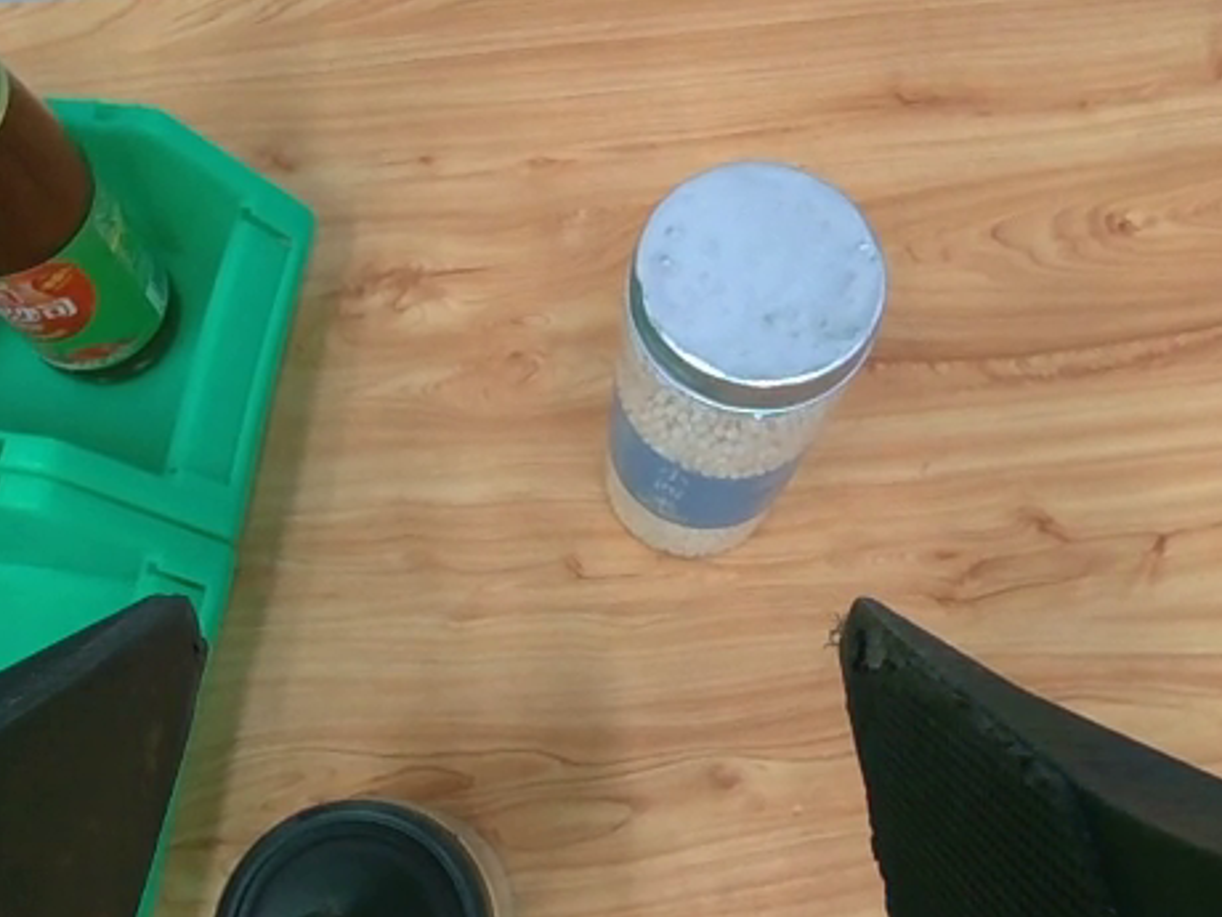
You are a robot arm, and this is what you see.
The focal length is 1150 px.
Q1. how wide is the silver-lidded jar at (755, 288), more than 2cm?
A1. yes

Q2. what is distance of the silver-lidded jar at (755, 288) to the camera
I need it in centimetres. Answer in a sentence.
A2. Measured from the camera, the silver-lidded jar at (755, 288) is 25.4cm away.

